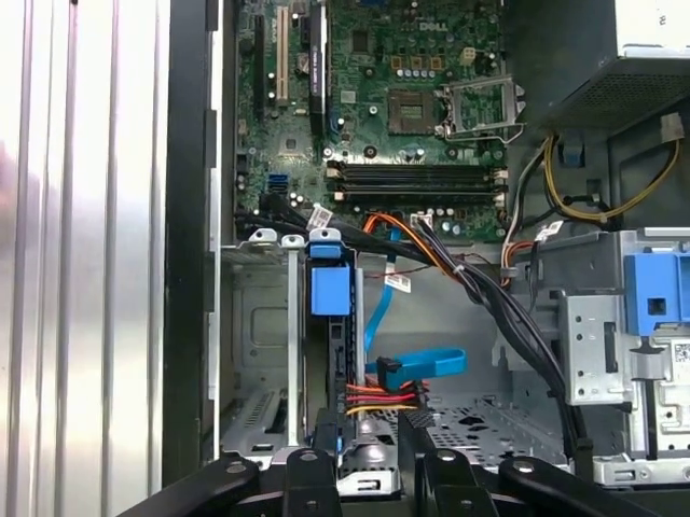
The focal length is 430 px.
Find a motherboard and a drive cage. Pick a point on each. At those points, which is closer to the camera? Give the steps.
Motherboard: at (410, 120), depth ≈ 38.8 cm
Drive cage: at (601, 334), depth ≈ 23.8 cm
Comparison: 23.8 < 38.8
Closer: drive cage
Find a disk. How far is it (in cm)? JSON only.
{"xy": [329, 292], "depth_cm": 23.5}
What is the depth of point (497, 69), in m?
0.396
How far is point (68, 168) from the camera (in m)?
0.388
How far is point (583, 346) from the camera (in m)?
0.236
